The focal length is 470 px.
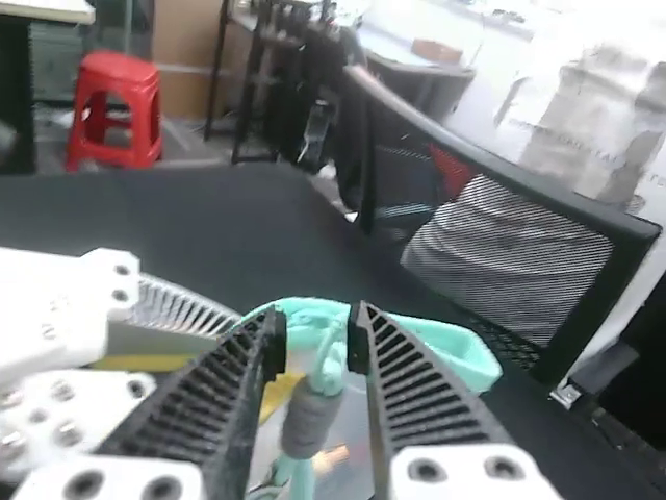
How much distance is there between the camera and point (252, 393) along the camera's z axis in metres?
0.098

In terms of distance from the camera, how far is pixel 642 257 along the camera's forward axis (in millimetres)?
568

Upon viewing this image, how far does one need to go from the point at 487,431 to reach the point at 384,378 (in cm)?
2.1

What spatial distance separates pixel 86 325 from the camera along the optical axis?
0.124 metres

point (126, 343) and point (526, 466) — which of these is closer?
point (526, 466)

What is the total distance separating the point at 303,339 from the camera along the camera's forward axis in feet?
0.425

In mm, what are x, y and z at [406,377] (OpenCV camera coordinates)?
(16, 26, 93)

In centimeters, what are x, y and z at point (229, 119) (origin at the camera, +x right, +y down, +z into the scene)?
(-48.8, -63.3, 240.2)

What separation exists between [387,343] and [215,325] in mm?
74

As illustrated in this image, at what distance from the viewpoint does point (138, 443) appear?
0.077m

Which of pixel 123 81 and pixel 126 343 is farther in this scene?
pixel 123 81

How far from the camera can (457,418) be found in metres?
0.083

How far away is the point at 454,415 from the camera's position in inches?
3.33

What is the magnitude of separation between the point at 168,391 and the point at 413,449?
45 mm

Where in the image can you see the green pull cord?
(332, 360)

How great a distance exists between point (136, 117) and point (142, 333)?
153.0 cm

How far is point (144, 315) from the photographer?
5.68 inches

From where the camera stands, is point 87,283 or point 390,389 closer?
point 390,389
